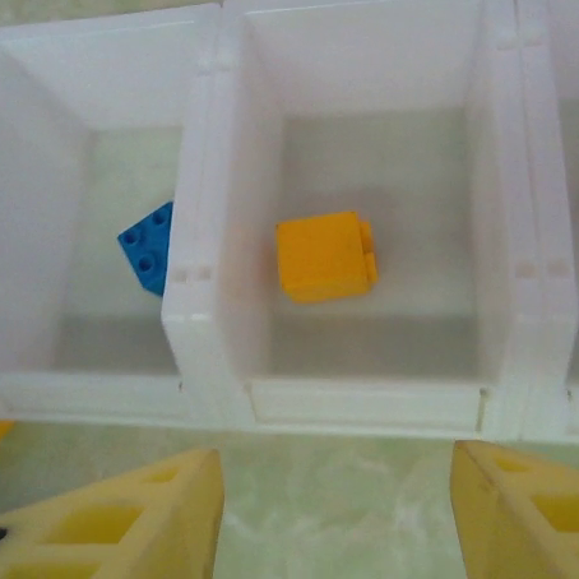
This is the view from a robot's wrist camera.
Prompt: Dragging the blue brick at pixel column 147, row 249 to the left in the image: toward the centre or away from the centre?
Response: Away from the centre

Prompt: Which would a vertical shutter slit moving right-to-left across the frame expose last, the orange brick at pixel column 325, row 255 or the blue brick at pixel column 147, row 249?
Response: The blue brick

